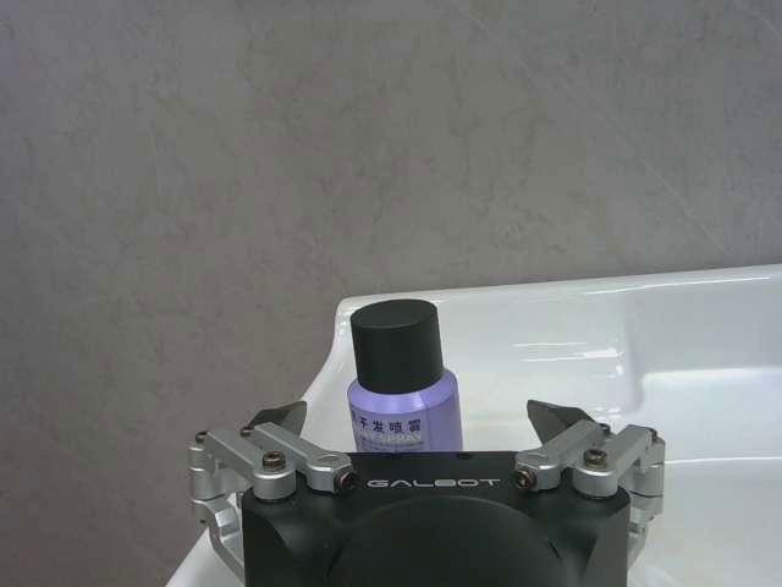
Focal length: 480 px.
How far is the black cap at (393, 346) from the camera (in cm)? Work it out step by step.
Physical size ~ 3.1 cm
Edge pixels: (355, 351), (438, 342)
Size in the image = sqrt((438 - 355)**2 + (351 - 342)**2) = 83 px
Depth = focal length * physical size / size in the image = 480 * 3.1 / 83 = 17.9 cm
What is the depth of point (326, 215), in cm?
38.3
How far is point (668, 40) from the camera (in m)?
0.31
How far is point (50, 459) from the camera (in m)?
0.53
